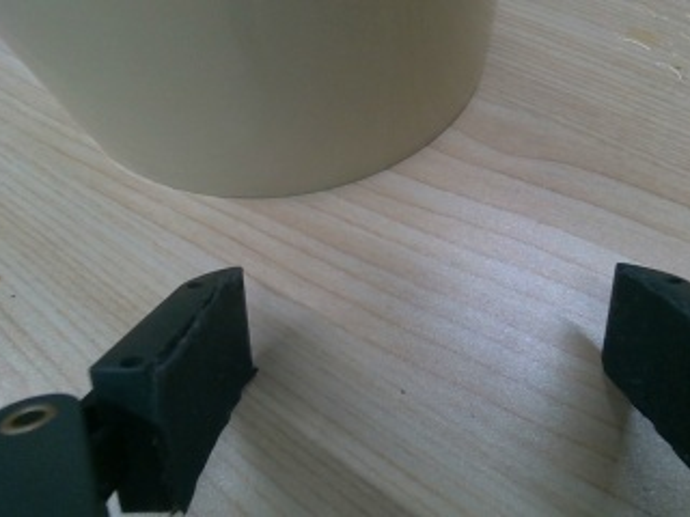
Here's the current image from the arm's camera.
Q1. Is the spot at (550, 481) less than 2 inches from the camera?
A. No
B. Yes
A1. A

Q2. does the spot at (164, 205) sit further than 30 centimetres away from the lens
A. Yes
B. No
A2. B

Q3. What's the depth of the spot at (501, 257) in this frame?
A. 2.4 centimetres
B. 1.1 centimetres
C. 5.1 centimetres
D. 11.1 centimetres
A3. D

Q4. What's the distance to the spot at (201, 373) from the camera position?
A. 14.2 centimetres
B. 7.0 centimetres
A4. B

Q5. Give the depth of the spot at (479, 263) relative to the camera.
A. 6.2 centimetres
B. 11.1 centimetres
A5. B

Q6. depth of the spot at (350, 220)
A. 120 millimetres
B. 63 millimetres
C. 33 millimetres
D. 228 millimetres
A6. A

